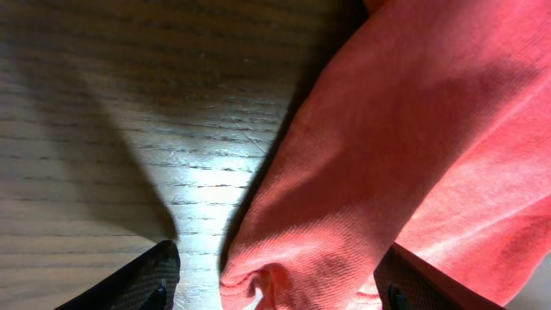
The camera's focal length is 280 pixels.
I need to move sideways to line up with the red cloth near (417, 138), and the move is 40 mm to the right.
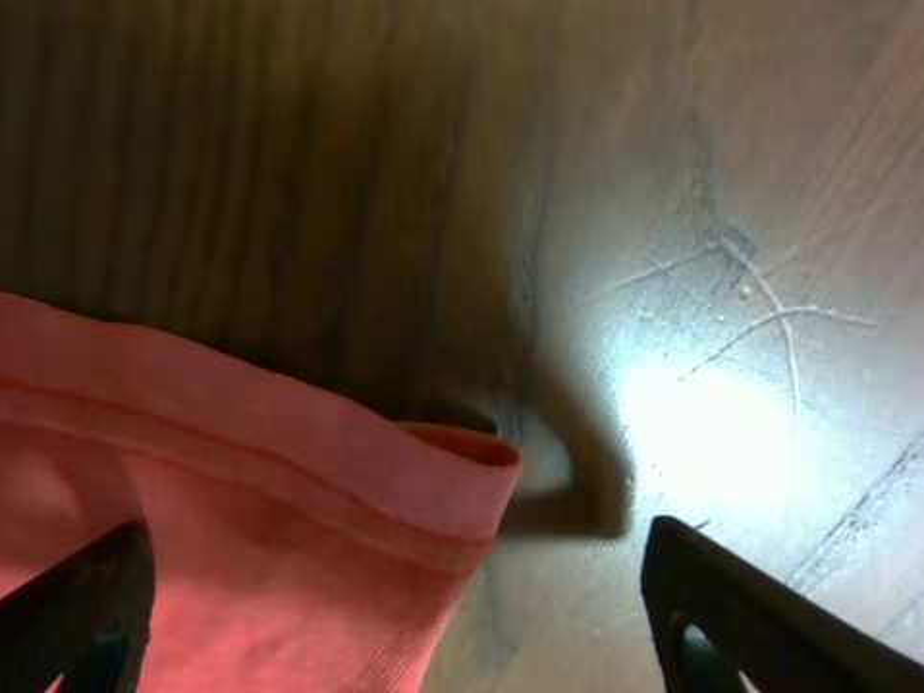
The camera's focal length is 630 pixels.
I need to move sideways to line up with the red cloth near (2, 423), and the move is 56 mm to the left.
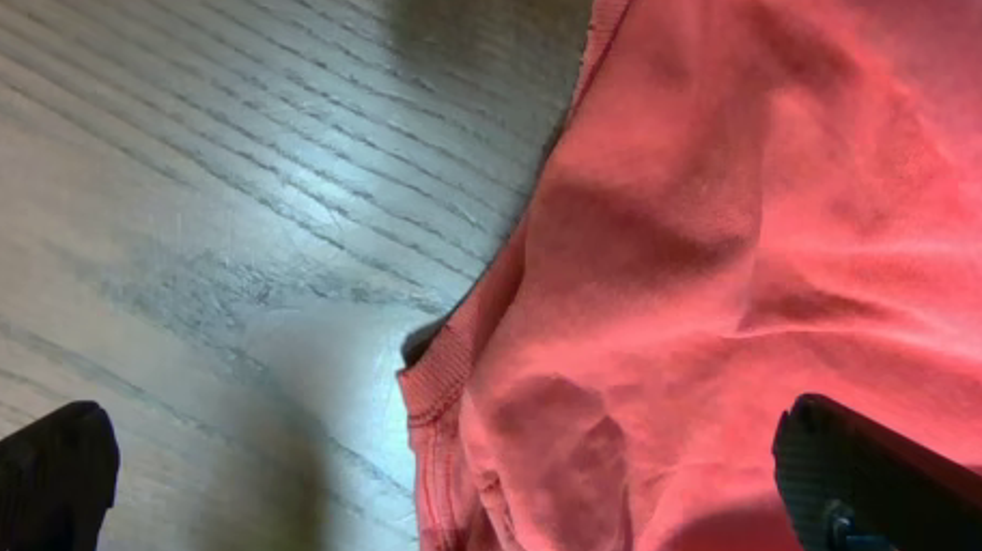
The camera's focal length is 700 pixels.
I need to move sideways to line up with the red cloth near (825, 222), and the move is 94 mm to the right.
